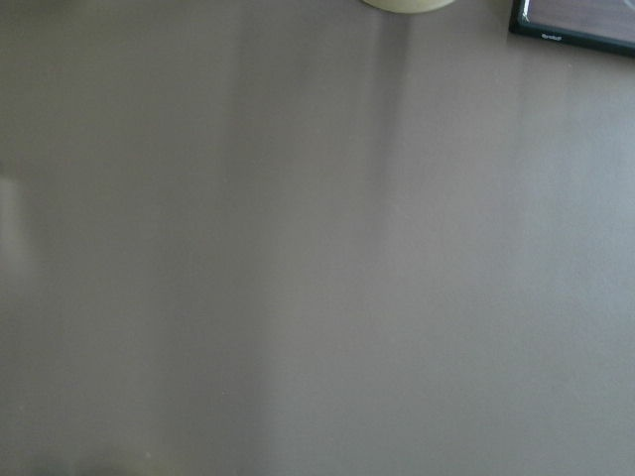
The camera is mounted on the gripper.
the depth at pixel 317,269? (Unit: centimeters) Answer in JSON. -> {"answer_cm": 38.1}
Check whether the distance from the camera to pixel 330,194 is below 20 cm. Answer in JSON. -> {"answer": false}
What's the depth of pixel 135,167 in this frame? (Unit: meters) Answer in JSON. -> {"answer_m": 0.378}
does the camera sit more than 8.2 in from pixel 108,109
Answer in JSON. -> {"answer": true}
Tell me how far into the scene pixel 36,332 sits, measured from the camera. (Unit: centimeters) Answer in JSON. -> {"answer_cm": 37.8}
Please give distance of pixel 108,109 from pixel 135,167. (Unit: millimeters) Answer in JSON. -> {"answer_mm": 52}
